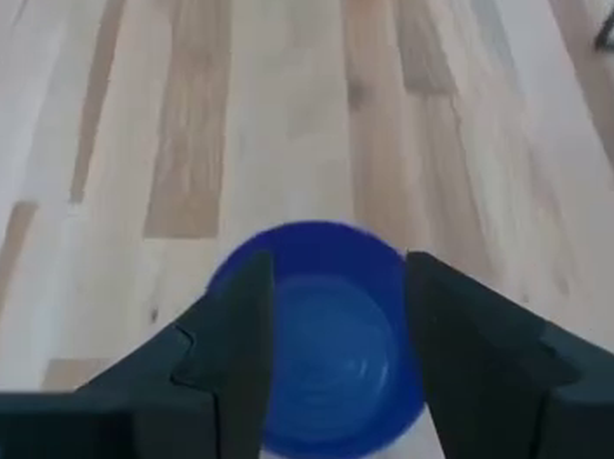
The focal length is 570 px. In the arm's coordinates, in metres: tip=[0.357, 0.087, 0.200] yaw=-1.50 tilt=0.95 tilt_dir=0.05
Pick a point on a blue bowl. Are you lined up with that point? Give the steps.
Blue bowl: pixel (347, 390)
Spot straight below the gripper: (295, 438)
Gap right in the image ≈ 0.027 m
Gap up in the image ≈ 0.023 m
Image right, in the arm's axes = (cos(yaw), sin(yaw)) = (cos(-1.50), sin(-1.50)) = (0.071, -0.997)
Image up, in the arm's axes = (-sin(yaw), cos(yaw)) = (0.997, 0.071)
Move = gap right * image right + gap up * image up = 0.027 * (0.071, -0.997) + 0.023 * (0.997, 0.071) = (0.025, -0.025) m
Target = tip + move = (0.357, 0.087) + (0.025, -0.025) = (0.382, 0.062) m
Length of the move = sqrt(0.025^2 + (-0.025)^2) = 0.035 m
Lined up (within 0.02 m)? 0.035 >= 0.02, so no
